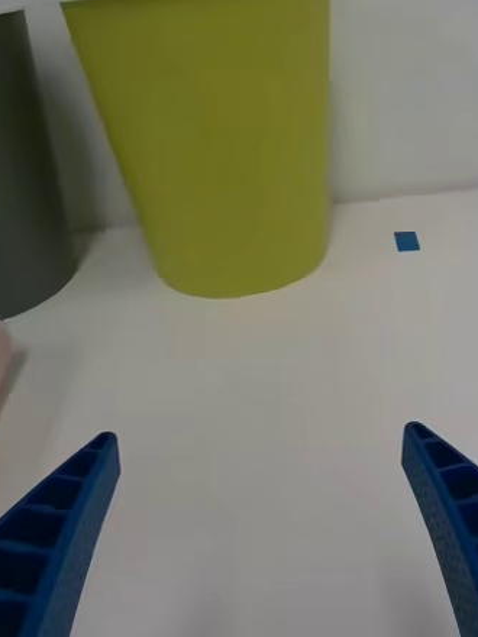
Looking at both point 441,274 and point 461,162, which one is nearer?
point 441,274

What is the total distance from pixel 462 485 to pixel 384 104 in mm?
475

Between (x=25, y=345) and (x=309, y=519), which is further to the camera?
(x=25, y=345)

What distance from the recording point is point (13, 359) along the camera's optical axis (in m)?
0.430

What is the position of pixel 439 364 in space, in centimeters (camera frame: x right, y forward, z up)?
(12.5, 35.1, -2.8)

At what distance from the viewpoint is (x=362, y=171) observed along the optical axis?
0.567 metres

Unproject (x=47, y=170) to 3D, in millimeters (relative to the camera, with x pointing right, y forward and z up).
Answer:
(-162, 477, 126)

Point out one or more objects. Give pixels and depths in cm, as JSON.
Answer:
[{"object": "light green bin", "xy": [213, 120], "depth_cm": 37.0}]

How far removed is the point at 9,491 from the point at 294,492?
0.515 feet

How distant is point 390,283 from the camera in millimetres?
438

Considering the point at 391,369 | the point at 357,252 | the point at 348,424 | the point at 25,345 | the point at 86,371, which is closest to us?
the point at 348,424

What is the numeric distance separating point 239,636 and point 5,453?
184 millimetres

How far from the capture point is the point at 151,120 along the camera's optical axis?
1.230 ft

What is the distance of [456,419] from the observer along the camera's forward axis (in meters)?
0.312

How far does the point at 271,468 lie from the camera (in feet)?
0.998

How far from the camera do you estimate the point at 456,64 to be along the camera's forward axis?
1.648 feet

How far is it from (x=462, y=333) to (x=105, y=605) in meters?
0.263

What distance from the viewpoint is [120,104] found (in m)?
0.379
